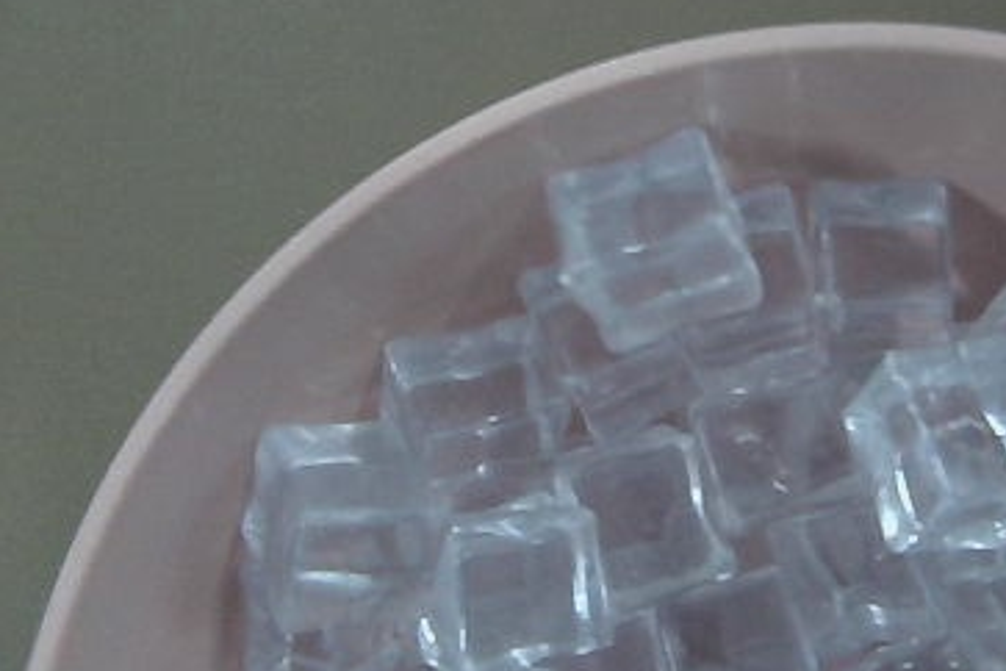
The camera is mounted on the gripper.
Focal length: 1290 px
A grasp on the ice located at (649, 225) requires a jaw opening of about 2.5 cm.
